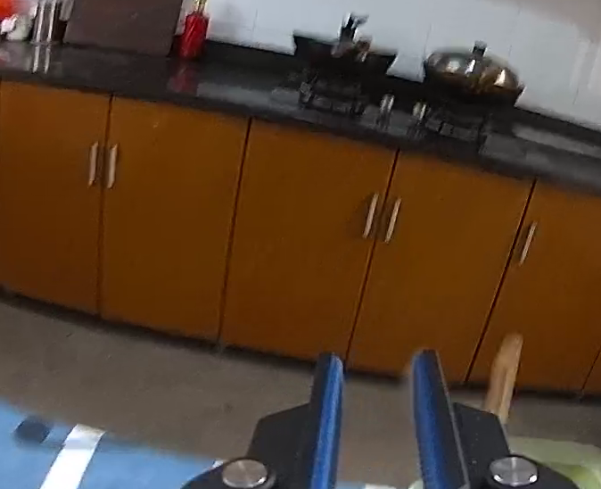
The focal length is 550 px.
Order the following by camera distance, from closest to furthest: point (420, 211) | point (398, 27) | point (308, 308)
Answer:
point (420, 211), point (308, 308), point (398, 27)

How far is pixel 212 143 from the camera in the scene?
1.39 meters

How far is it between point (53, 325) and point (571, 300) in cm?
161.3

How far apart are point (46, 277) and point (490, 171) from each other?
1351 millimetres

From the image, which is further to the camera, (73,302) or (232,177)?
(73,302)

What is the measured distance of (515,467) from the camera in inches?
2.97

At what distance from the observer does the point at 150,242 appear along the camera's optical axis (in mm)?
1519

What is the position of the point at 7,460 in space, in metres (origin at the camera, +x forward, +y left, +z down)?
(0.400, 0.259, 0.184)

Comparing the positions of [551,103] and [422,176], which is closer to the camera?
[422,176]

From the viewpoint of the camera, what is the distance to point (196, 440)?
133.1 centimetres

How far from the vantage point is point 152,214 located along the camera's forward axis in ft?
4.87

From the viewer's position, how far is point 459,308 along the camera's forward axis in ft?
5.02

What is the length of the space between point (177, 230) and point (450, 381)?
3.098 ft

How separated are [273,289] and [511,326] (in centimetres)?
71.3

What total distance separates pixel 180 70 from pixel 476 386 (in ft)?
4.50

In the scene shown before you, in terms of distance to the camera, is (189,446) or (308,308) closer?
(189,446)

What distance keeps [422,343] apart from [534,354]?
1.213 ft

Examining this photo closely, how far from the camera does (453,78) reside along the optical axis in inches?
59.01

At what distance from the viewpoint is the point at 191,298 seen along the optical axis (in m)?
1.58

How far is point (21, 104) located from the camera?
1.39m

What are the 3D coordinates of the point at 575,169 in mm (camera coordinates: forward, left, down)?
(1451, -800, -222)

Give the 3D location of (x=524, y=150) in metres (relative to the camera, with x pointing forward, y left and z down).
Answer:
(1.523, -0.664, -0.283)

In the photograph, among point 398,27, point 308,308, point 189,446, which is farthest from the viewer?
point 398,27
